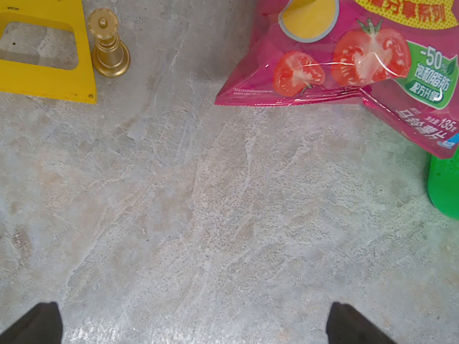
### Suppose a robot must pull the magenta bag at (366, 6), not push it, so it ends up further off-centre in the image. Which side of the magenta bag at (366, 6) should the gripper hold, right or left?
Right

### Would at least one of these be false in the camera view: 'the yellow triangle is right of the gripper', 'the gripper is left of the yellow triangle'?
Yes

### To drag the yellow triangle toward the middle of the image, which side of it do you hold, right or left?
Right

